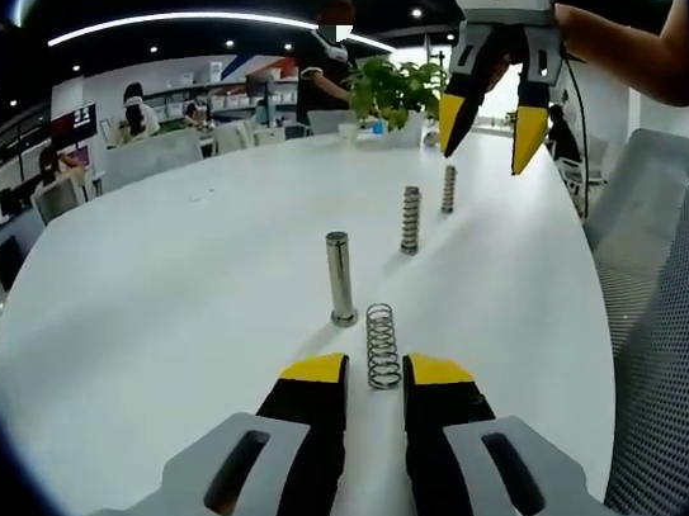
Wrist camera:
To pick up the loose spring @ (x=381, y=345), how wide is it across, in centimeters?
Answer:
1.7
Based on this photo, what's the distance between the bare upright metal pin @ (x=338, y=279) and the loose spring @ (x=381, y=345), in centimeters?
Answer:
4.5
